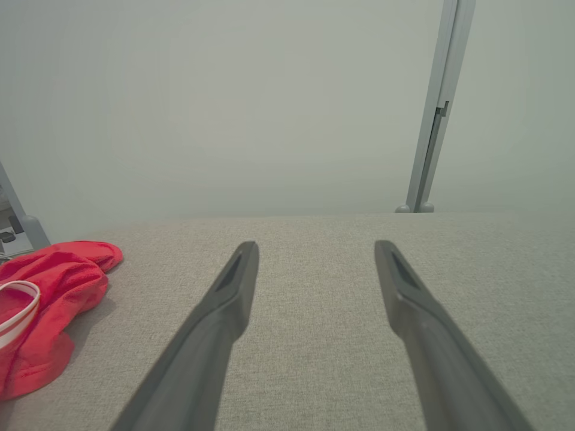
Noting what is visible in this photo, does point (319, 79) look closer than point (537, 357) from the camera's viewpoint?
No

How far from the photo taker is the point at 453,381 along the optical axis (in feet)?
0.180

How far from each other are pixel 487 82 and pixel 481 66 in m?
0.040

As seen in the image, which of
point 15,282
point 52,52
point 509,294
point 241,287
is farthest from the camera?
point 52,52

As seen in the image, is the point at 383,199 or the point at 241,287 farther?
the point at 383,199

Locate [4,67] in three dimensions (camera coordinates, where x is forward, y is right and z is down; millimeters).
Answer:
(620, -553, -291)

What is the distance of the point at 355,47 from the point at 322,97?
0.383 feet

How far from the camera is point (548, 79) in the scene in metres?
0.613

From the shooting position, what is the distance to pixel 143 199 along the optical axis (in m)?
0.756

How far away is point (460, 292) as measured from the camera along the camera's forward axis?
0.937 ft

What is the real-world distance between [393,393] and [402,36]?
65.3cm

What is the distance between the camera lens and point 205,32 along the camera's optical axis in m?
0.596

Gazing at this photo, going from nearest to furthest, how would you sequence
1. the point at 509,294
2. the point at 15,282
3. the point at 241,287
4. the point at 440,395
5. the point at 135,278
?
the point at 440,395 → the point at 241,287 → the point at 15,282 → the point at 509,294 → the point at 135,278

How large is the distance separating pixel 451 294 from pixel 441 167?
0.536 metres

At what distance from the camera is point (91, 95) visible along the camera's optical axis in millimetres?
648

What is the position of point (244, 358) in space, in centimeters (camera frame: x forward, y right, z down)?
(23.8, -3.4, 11.7)

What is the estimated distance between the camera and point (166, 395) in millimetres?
56

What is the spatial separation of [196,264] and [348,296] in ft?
0.593

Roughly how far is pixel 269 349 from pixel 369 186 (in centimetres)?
57.7

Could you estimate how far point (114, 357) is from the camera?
0.820 feet

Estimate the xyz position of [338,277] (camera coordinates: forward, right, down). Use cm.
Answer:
(31.8, 5.6, 6.9)

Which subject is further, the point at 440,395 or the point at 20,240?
the point at 20,240

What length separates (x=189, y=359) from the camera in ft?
0.208
